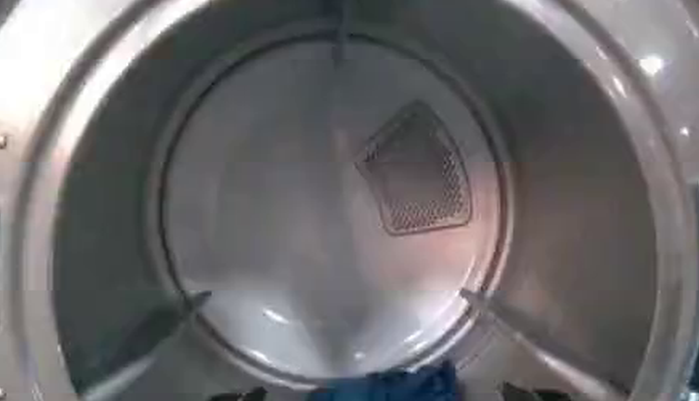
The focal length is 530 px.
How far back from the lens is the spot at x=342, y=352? about 5.6 inches
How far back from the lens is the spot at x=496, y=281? about 5.3 inches
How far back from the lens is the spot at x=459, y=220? about 5.5 inches
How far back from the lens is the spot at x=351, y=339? about 5.6 inches
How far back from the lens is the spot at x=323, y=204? about 5.6 inches
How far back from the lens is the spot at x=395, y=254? about 5.6 inches
